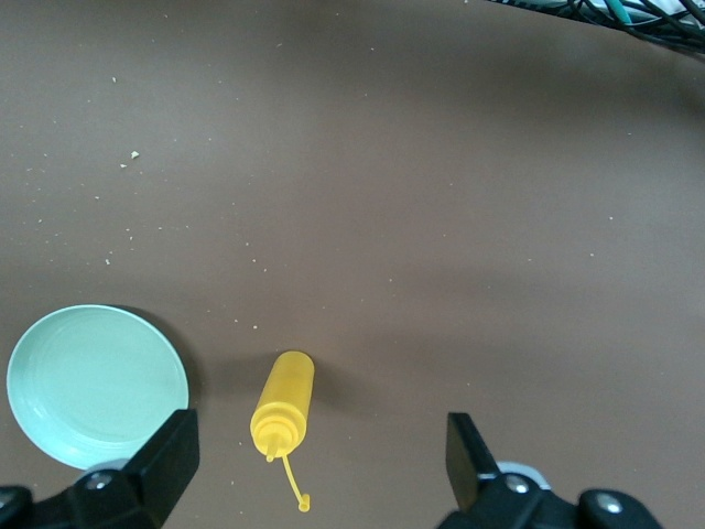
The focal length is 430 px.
Prompt: How far from the camera would you say the spot at pixel x=534, y=217 is?
(A) 47.9 centimeters
(B) 32.4 centimeters
Response: A

Prompt: Compute the depth of the spot at pixel x=0, y=315 in camera coordinates.
(A) 48.2 centimeters
(B) 96.5 centimeters
Response: A

Prompt: Estimate how far from the lens the spot at pixel x=451, y=393 is.
(A) 93.9 centimeters
(B) 50.8 centimeters
(C) 27.5 centimeters
Response: B

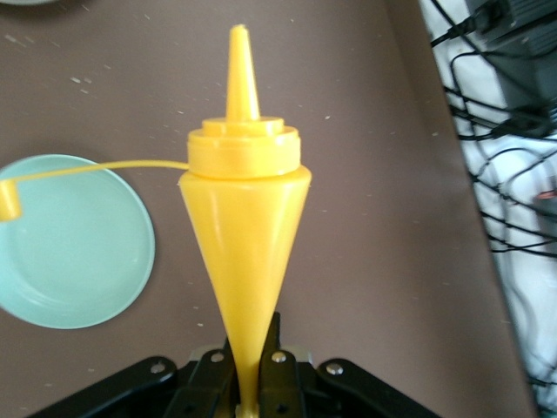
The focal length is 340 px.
Prompt: How far from the camera would you say the spot at pixel x=324, y=278 is?
(A) 24.9 centimeters
(B) 43.3 centimeters
(C) 75.4 centimeters
Response: B

Prompt: Compute the depth of the spot at pixel x=15, y=264 in camera coordinates.
(A) 64.2 centimeters
(B) 39.3 centimeters
Response: B

Prompt: Estimate how far from the lens the spot at pixel x=156, y=152 is.
(A) 82.6 centimeters
(B) 39.8 centimeters
Response: B

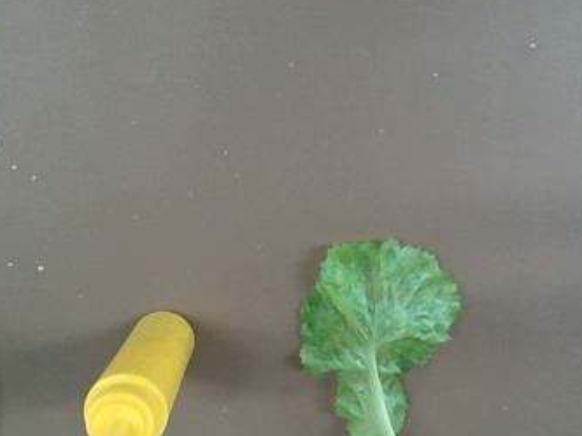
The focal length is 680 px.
Prompt: How far from the camera would you say the spot at pixel x=512, y=116 is?
(A) 108.2 centimeters
(B) 49.5 centimeters
(C) 517.1 centimeters
(D) 236.5 centimeters
Response: B

Prompt: Compute the depth of the spot at pixel x=53, y=256 in camera coordinates.
(A) 79.1 centimeters
(B) 50.5 centimeters
Response: B

Prompt: Estimate how far from the lens the spot at pixel x=127, y=407 is.
(A) 8.2 centimeters
(B) 17.4 centimeters
(C) 36.6 centimeters
(D) 3.9 centimeters
Response: C

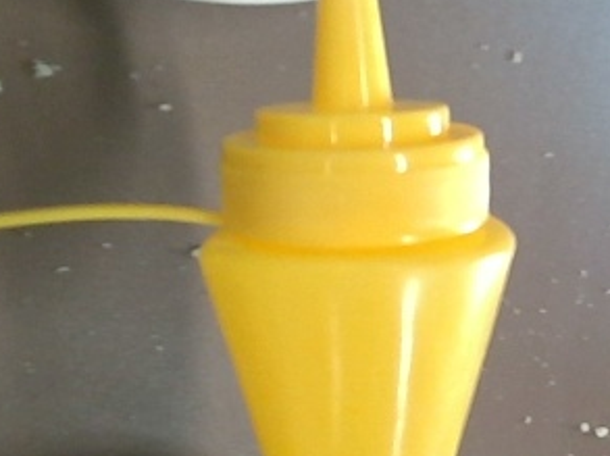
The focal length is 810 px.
Prompt: How far from the camera would you say the spot at pixel x=115, y=55 is?
(A) 19.1 centimeters
(B) 9.3 centimeters
Response: A

Prompt: Compute the depth of the spot at pixel x=296, y=427 in camera coordinates.
(A) 2.6 centimeters
(B) 5.3 centimeters
(C) 10.5 centimeters
(D) 21.0 centimeters
Response: C

Prompt: Estimate how far from the lens the spot at pixel x=196, y=190 is.
(A) 11.4 centimeters
(B) 40.9 centimeters
(C) 6.0 centimeters
(D) 21.6 centimeters
Response: D

